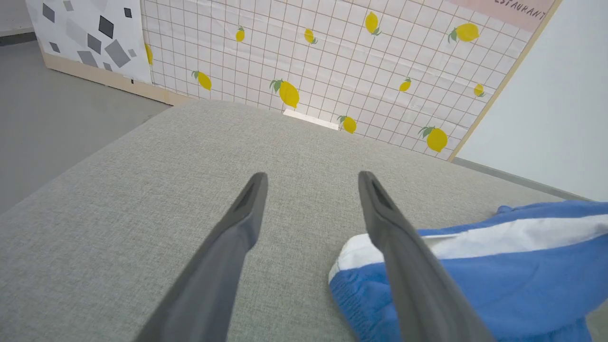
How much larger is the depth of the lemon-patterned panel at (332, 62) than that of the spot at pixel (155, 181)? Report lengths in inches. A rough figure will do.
22
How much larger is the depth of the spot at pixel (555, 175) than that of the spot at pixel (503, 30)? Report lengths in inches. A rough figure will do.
16
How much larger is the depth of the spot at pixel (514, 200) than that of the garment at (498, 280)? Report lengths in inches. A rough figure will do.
7
